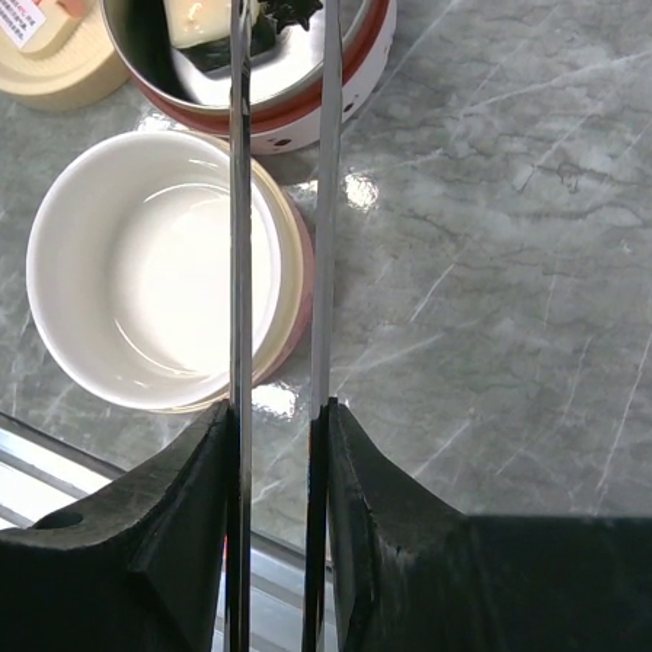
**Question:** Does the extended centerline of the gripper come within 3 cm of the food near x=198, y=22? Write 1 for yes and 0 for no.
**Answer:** 0

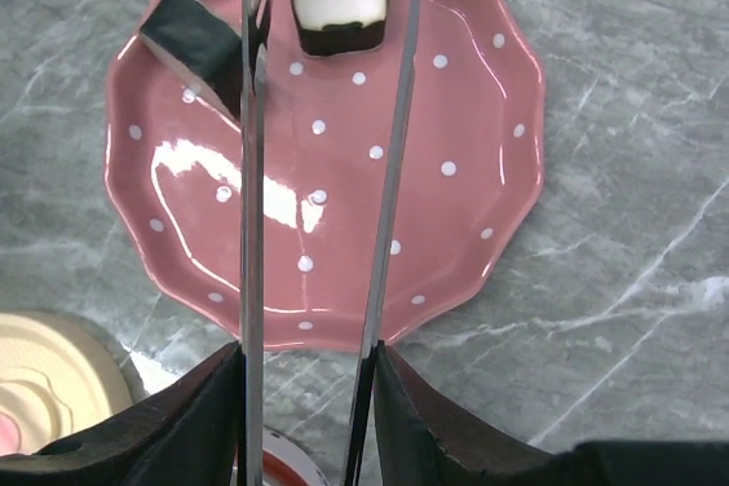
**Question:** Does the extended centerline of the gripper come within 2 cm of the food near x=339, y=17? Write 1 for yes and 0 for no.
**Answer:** 0

